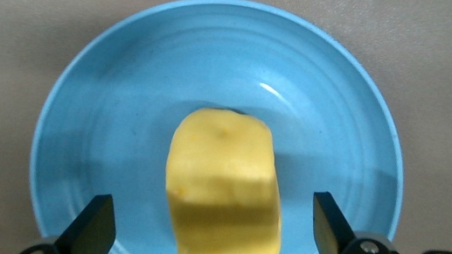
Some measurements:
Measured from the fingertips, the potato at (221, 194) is 0.014 m away.
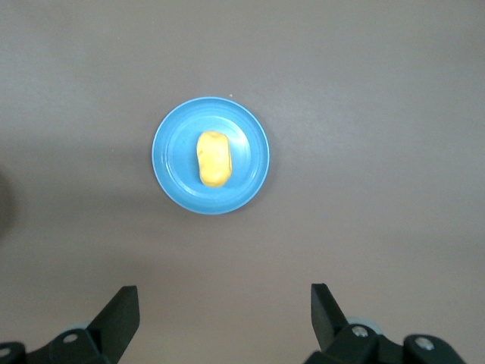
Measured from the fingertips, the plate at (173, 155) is 0.375 m away.
